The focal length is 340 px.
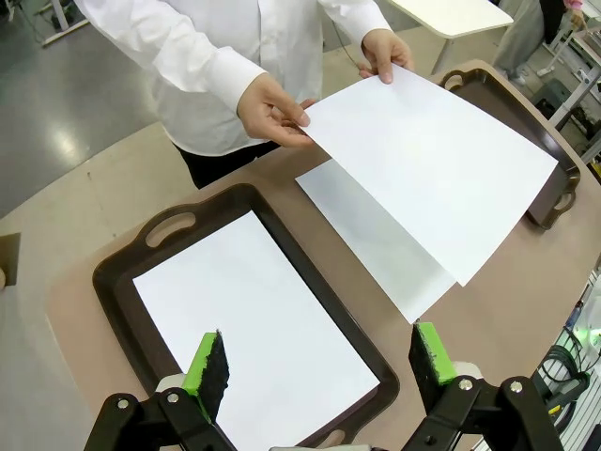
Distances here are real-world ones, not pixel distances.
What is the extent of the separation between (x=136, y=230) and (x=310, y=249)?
10.73 inches

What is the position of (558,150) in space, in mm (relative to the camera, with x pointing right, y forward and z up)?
(643, 650, 195)

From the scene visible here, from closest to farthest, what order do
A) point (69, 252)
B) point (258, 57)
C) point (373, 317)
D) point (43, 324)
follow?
point (373, 317), point (258, 57), point (43, 324), point (69, 252)

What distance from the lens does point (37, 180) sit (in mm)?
1438

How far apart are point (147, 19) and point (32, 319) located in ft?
4.837

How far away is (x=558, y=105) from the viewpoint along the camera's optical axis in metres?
1.580

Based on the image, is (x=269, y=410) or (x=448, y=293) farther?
(x=448, y=293)

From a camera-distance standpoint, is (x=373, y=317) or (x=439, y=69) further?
(x=439, y=69)

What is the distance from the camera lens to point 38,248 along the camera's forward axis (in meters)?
1.306

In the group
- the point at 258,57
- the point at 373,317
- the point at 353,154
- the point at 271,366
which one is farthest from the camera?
the point at 258,57

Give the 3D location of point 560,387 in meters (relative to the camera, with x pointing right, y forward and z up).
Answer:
(0.622, 0.568, -0.376)

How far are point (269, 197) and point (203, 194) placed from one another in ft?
0.348

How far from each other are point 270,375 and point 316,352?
70 mm

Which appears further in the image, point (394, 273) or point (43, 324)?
point (43, 324)

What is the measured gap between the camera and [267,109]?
40.2 cm

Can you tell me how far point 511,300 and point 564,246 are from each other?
0.220m

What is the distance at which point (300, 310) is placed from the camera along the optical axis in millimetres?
467

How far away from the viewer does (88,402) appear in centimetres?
38.4

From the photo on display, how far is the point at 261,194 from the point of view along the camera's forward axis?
50.8 cm

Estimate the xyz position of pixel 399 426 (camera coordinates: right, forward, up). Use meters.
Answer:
(0.144, 0.413, -0.281)

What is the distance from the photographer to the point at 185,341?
1.420 ft

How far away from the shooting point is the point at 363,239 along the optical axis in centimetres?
52.6

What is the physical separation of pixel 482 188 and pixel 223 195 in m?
0.360
